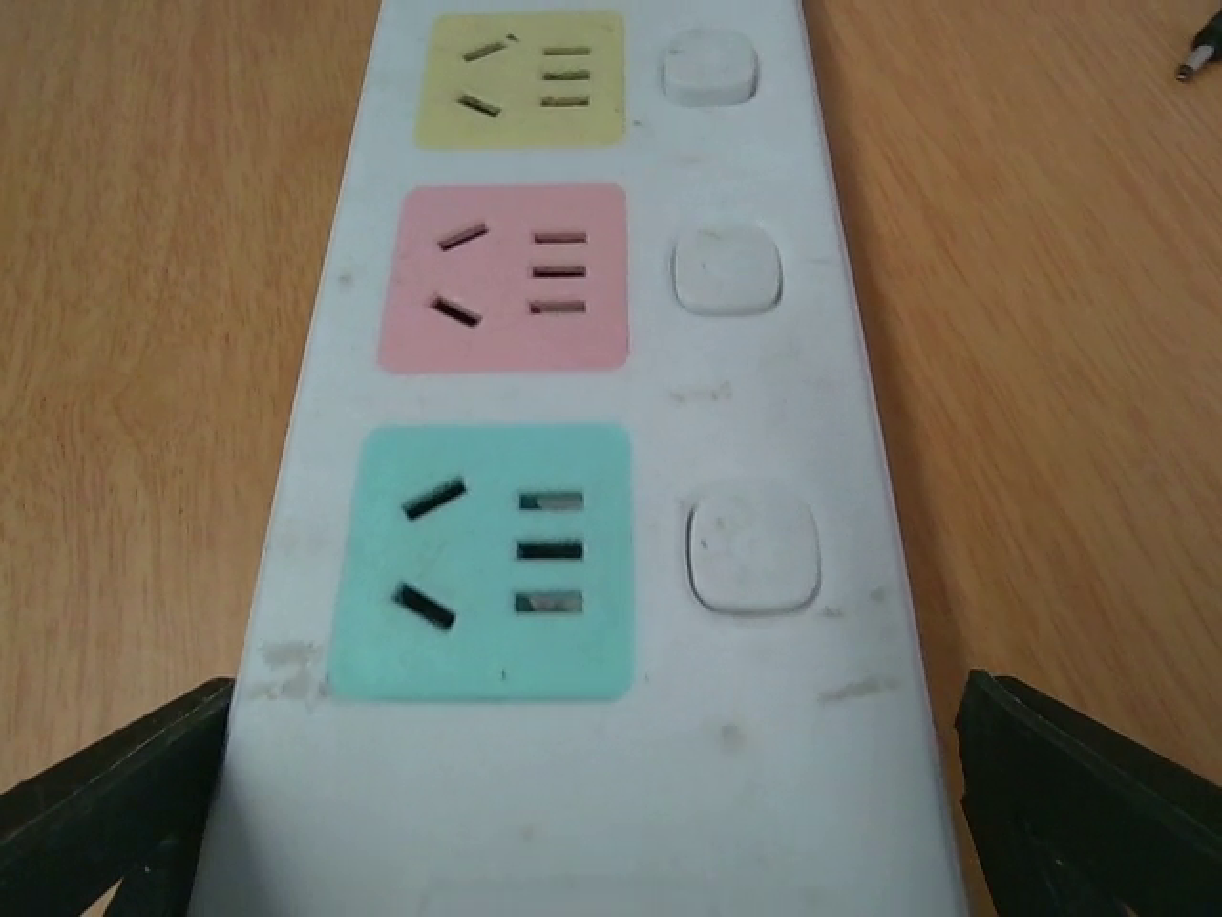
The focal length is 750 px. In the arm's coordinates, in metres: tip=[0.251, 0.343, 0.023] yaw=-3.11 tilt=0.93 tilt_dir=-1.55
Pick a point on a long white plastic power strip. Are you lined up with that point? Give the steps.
Long white plastic power strip: pixel (583, 660)
Going straight down, the gripper lands at: (610, 719)
Offset right in the image ≈ -0.004 m
Offset up in the image ≈ 0.004 m
Image right, in the arm's axes = (cos(yaw), sin(yaw)) = (cos(-3.11), sin(-3.11)) = (-1.000, -0.032)
Image up, in the arm's axes = (-sin(yaw), cos(yaw)) = (0.032, -1.000)
Move = offset right * image right + offset up * image up = -0.004 * (-1.000, -0.032) + 0.004 * (0.032, -1.000) = (0.004, -0.004) m
Goal = tip + move = (0.251, 0.343) + (0.004, -0.004) = (0.255, 0.339) m
Length of the move = sqrt(0.004^2 + (-0.004)^2) = 0.006 m
Lined up (within 0.02 m)? 0.006 < 0.02, so yes
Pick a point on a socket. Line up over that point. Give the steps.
Socket: pixel (485, 587)
Going straight down, the gripper lands at: (610, 719)
Offset right in the image ≈ -0.015 m
Offset up in the image ≈ 0.011 m
Image right, in the arm's axes = (cos(yaw), sin(yaw)) = (cos(-3.11), sin(-3.11)) = (-1.000, -0.032)
Image up, in the arm's axes = (-sin(yaw), cos(yaw)) = (0.032, -1.000)
Move = offset right * image right + offset up * image up = -0.015 * (-1.000, -0.032) + 0.011 * (0.032, -1.000) = (0.015, -0.011) m
Goal = tip + move = (0.251, 0.343) + (0.015, -0.011) = (0.266, 0.332) m
Length of the move = sqrt(0.015^2 + (-0.011)^2) = 0.019 m
Lined up before the move (within 0.02 m)? 0.019 < 0.02, so yes
